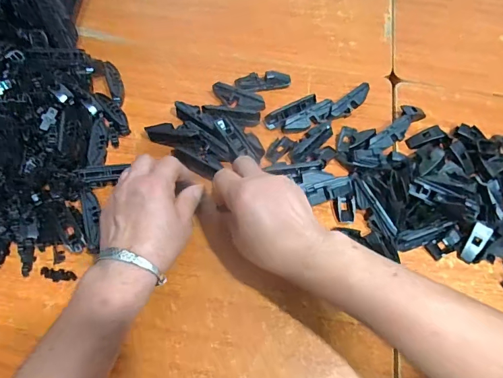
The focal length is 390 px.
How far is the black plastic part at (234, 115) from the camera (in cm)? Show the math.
Endpoints: (202, 110), (260, 119)
True span ≈ 7.4 cm
Span in pixels = √((260 − 202)² + (119 − 110)²) = 59 px
Distance from the camera = focal length × true span / span in pixels = 390 × 7.4 / 59 = 48.9 cm
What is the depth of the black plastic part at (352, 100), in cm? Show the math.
Endpoints: (329, 116), (369, 88)
True span ≈ 6.3 cm
Span in pixels = √((369 − 329)² + (116 − 88)²) = 49 px
Distance from the camera = focal length × true span / span in pixels = 390 × 6.3 / 49 = 50.1 cm
